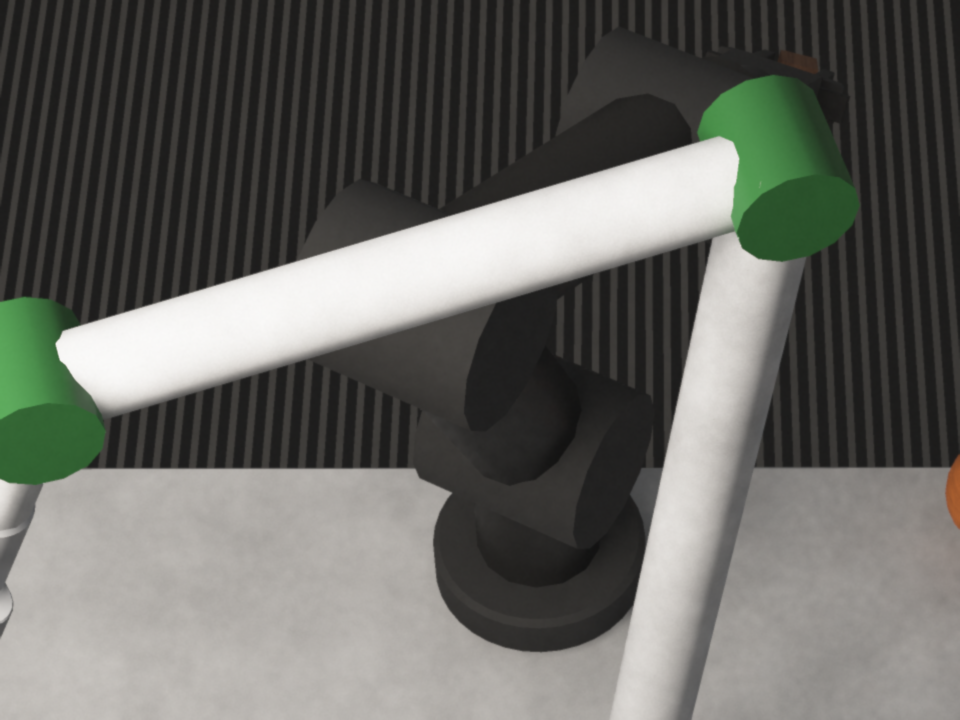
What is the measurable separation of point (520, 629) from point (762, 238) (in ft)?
2.30

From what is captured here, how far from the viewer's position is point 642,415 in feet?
6.67

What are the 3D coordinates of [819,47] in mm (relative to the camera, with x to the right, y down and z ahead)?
(371, -342, 3706)

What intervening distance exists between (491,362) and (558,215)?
0.34m

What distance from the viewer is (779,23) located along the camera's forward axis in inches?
146.87

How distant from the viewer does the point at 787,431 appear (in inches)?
133.32

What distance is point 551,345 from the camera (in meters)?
3.47

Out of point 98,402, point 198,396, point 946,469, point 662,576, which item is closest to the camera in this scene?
point 98,402

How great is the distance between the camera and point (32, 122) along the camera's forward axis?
3685mm

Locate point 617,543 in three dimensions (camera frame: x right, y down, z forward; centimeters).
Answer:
(8.6, 11.5, 212.1)

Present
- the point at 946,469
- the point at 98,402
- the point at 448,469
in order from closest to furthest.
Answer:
the point at 98,402 < the point at 448,469 < the point at 946,469

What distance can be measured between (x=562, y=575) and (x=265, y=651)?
194 millimetres

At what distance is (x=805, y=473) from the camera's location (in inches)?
86.28

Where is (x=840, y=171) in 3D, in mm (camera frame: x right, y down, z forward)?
(151, -79, 1421)

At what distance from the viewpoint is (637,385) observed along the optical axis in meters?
3.43

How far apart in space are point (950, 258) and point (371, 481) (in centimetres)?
143.9

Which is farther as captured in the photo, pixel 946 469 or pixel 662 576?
pixel 946 469

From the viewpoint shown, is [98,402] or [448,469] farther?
[448,469]

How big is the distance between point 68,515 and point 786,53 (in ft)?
1.84

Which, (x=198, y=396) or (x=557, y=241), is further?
(x=198, y=396)

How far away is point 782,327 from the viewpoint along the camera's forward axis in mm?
1506

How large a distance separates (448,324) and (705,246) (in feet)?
5.97

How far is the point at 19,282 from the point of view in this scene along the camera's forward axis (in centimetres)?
354.7
